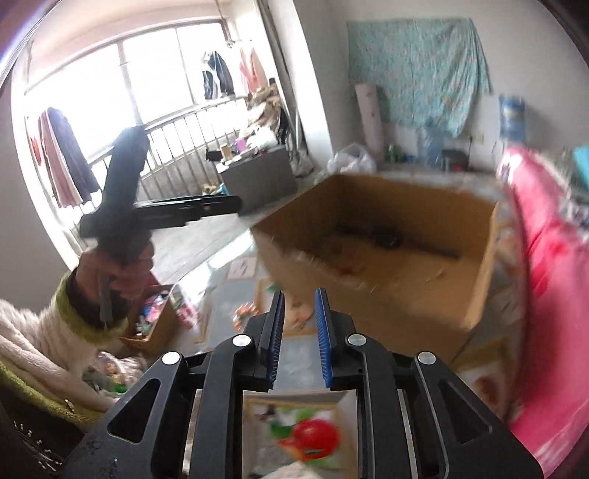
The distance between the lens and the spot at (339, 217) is 0.44 m.
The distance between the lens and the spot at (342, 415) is 0.18 m.
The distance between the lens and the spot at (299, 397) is 0.21 m.
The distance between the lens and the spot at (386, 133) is 1.85 m.
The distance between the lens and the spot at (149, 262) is 0.20 m.
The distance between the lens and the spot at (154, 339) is 0.29 m.
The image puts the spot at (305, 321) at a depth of 0.30 m.
